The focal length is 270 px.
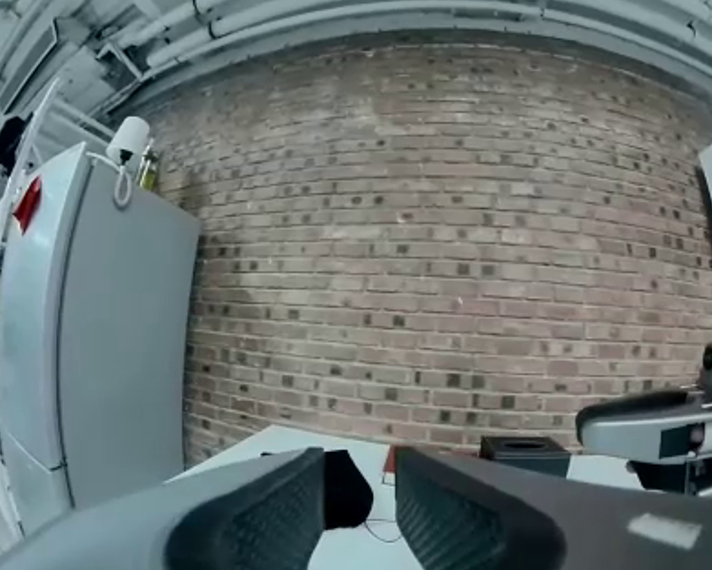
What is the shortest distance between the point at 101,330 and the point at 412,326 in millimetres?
927

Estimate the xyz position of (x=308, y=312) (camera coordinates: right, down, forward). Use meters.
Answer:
(-0.162, 0.092, 0.927)

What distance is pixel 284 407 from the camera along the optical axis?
0.887 m

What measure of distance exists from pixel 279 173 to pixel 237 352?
28.11 inches

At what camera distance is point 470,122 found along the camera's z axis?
3.024ft

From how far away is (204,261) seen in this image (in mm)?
1060

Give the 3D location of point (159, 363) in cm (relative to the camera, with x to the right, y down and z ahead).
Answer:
(-68.6, 25.8, 80.7)

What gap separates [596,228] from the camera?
767mm

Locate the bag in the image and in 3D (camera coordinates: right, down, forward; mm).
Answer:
(346, 488), at (-19, 438, 496)

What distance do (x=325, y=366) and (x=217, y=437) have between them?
0.560 m

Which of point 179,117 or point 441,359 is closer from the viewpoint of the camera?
point 441,359

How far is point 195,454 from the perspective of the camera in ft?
3.051

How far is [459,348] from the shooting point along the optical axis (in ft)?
2.640

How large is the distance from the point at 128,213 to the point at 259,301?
521mm

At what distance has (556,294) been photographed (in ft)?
2.516

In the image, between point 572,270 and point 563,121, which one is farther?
point 563,121

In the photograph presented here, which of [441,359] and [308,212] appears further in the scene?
[308,212]

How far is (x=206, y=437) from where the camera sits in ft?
3.056
